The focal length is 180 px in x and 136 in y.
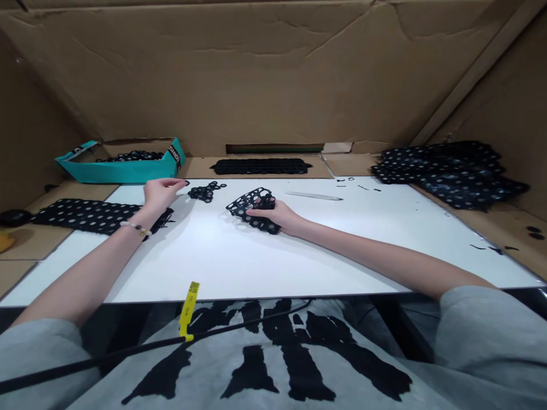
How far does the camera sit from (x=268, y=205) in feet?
1.278

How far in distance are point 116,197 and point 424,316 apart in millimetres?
760

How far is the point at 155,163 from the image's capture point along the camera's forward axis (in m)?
0.449

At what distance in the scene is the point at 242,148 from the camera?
670 mm

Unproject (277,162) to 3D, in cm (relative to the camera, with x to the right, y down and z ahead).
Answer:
(1.2, -19.1, 62.4)

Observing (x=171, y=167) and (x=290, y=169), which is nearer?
(x=171, y=167)

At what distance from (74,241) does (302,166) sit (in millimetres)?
641

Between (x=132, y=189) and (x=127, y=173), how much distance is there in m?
0.064

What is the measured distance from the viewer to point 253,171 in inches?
22.77

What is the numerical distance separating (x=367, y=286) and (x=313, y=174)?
0.418 m

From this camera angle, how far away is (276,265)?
33.3 centimetres

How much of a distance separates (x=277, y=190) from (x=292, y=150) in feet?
1.004

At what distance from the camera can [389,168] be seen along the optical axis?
63.0cm

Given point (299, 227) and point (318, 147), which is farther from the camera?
point (318, 147)

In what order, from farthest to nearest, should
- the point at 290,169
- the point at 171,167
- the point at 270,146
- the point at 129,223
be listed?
the point at 270,146
the point at 290,169
the point at 171,167
the point at 129,223

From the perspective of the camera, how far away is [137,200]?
0.441 m

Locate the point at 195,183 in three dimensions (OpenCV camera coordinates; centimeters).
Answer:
(-23.2, -8.7, 52.2)

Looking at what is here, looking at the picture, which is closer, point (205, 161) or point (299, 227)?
point (299, 227)

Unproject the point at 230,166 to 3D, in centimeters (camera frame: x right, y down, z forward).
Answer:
(-14.5, -17.1, 59.3)

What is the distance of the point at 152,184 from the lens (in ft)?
1.158

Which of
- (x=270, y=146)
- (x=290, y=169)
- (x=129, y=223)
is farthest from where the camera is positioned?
(x=270, y=146)

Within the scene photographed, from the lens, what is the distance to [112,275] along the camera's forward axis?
0.874 ft

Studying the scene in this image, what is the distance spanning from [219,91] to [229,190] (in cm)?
43.0
